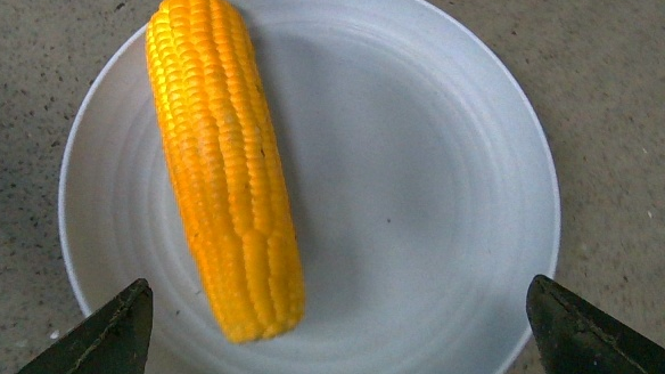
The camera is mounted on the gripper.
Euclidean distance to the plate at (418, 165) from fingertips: 15 centimeters
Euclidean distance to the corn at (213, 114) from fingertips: 11 centimeters
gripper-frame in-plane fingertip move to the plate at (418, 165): 5 centimeters right, 4 centimeters down
